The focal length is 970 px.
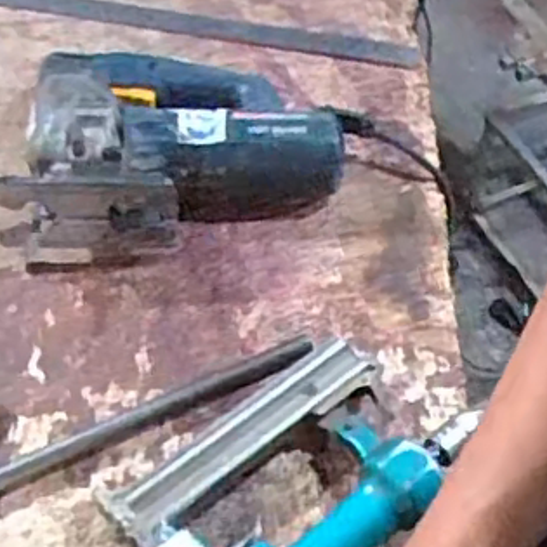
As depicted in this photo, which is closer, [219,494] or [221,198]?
[219,494]

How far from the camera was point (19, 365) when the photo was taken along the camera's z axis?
2.340ft

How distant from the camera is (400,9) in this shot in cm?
94.9

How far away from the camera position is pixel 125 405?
2.278 feet

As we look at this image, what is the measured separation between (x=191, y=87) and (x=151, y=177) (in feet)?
0.405

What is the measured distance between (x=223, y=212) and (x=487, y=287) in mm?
930

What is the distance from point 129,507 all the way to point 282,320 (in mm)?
195

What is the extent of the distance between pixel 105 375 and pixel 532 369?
15.14 inches

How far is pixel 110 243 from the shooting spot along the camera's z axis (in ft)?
2.498

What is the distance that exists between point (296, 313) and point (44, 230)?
0.198 metres

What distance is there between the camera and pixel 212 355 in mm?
719

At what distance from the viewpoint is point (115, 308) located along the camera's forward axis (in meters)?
0.747

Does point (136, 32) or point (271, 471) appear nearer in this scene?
point (271, 471)

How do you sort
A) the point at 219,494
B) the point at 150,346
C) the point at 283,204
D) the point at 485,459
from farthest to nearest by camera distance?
the point at 283,204
the point at 150,346
the point at 219,494
the point at 485,459

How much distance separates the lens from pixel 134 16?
95.0 cm

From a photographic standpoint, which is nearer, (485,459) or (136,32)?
(485,459)

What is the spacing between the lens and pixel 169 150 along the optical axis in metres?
0.754

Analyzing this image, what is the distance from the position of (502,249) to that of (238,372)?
109.8cm

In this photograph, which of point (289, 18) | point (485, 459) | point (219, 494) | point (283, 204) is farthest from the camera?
point (289, 18)

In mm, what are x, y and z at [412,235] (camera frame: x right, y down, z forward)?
(113, -31, 785)

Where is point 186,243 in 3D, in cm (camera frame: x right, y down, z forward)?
(-6.7, -2.3, 77.6)

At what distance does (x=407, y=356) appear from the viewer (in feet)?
2.349

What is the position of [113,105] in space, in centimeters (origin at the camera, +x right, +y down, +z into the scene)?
(-12.2, -12.9, 77.1)
